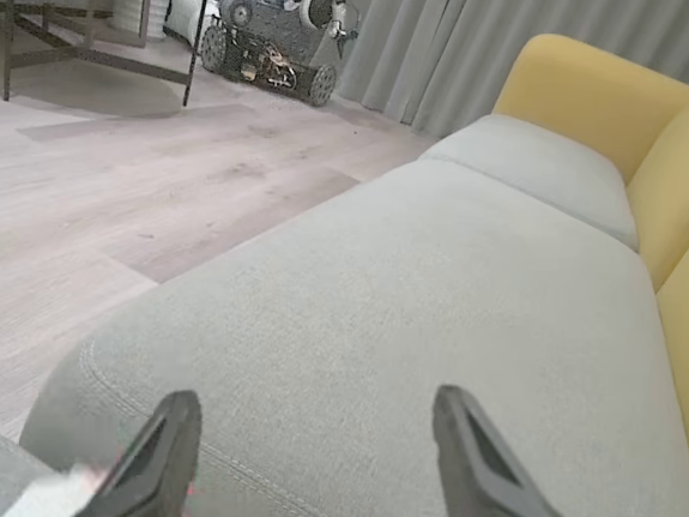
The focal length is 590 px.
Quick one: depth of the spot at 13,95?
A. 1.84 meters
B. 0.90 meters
A. 1.84 meters
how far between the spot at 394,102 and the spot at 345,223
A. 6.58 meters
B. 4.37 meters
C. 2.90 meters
C. 2.90 meters
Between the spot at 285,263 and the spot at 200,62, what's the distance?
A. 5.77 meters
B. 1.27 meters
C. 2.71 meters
C. 2.71 meters
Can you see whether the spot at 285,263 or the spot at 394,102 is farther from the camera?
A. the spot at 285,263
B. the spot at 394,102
B. the spot at 394,102
